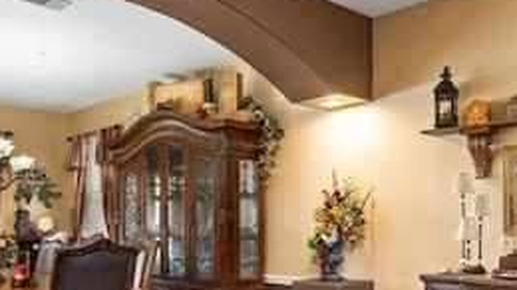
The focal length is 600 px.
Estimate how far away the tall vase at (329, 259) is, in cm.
420.7
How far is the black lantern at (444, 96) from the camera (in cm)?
371.1
